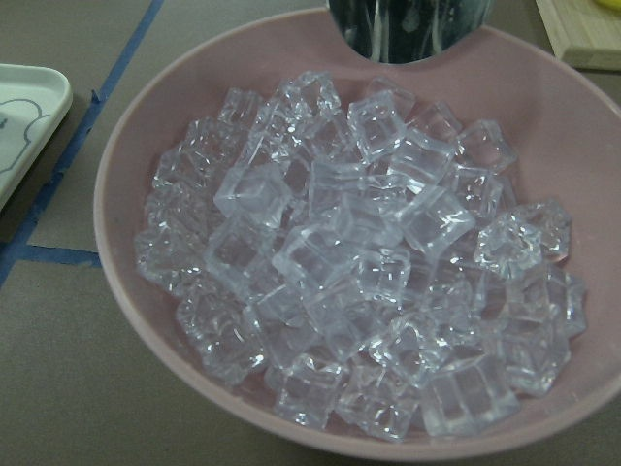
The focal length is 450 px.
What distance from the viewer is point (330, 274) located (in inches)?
6.88

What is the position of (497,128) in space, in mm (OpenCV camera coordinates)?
(91, -53, 221)

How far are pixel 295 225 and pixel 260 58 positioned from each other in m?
0.087

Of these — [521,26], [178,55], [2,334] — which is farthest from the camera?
[521,26]

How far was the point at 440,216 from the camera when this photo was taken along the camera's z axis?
0.193 metres

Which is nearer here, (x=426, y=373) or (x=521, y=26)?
(x=426, y=373)

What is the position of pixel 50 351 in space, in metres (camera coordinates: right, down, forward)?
(-0.129, 0.057, 0.222)

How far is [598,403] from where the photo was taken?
11.5cm

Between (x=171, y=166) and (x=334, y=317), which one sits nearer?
(x=334, y=317)

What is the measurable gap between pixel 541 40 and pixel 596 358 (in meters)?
0.322

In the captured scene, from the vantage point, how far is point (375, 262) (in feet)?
0.594

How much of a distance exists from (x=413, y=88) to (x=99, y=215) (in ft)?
0.540

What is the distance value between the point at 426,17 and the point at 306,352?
6.24 inches

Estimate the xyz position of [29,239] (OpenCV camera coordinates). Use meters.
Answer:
(-0.162, 0.002, 0.260)

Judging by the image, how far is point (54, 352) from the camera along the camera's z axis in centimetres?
22.2

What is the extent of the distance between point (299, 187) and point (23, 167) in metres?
0.192

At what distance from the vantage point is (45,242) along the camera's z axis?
25.9cm

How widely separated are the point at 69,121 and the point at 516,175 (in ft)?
0.951

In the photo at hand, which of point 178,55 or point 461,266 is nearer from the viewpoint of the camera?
point 461,266

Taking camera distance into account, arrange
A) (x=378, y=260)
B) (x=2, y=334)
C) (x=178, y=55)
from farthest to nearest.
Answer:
(x=178, y=55)
(x=2, y=334)
(x=378, y=260)

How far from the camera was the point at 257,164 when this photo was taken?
0.205 meters

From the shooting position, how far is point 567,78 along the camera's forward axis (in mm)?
192

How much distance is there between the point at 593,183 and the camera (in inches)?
7.41
